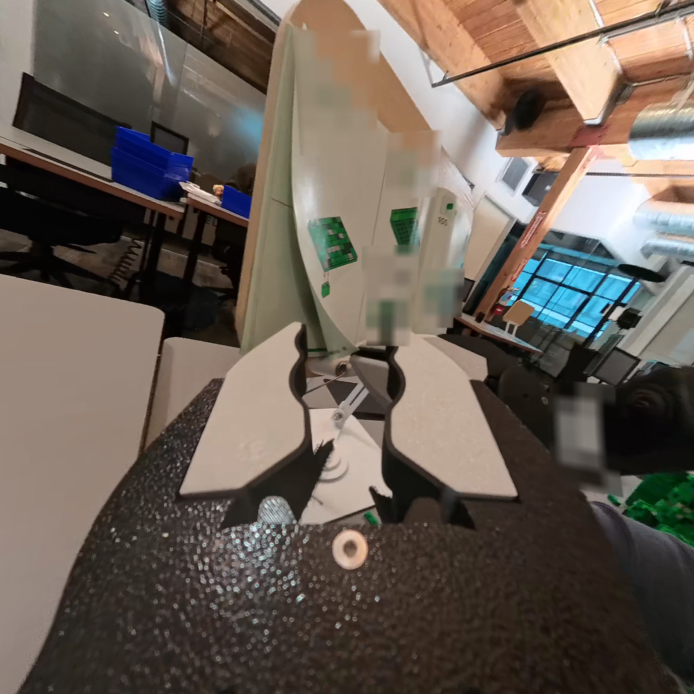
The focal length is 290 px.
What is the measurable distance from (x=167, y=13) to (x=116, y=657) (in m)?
4.576

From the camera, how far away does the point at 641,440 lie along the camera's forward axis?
14.1 cm

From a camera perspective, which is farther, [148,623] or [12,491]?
[12,491]

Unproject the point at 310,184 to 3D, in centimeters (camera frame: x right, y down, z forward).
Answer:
(-2.3, -10.0, 17.9)

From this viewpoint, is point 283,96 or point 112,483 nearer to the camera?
point 283,96

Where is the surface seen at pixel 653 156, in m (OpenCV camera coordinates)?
(2.600, -1.619, 2.472)

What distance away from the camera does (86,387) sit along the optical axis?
0.853 ft

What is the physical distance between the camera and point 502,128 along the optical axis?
4022mm

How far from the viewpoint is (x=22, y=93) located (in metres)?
1.454

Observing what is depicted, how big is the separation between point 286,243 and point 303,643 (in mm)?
175

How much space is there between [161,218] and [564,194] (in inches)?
163.13

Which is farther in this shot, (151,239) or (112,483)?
(151,239)

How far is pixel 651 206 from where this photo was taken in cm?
395.6

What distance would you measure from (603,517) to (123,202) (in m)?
1.708

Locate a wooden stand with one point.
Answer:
(379, 78)

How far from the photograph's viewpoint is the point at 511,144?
400.5 centimetres

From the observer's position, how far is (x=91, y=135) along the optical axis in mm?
1617

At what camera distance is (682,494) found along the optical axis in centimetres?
51.4
